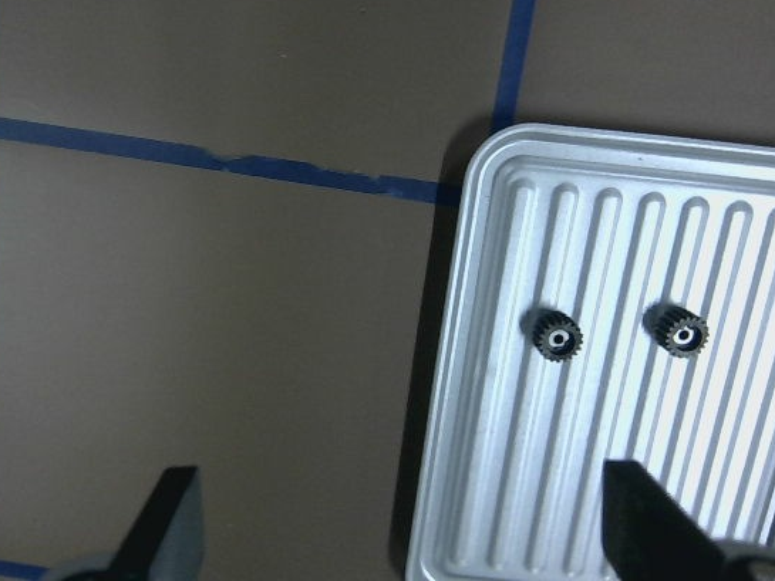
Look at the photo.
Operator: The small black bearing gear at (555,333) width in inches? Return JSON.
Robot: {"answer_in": 0.9}
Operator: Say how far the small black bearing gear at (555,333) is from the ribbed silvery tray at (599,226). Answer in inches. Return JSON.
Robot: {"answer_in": 2.1}
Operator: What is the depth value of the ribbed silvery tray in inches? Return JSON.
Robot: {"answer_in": 12.0}
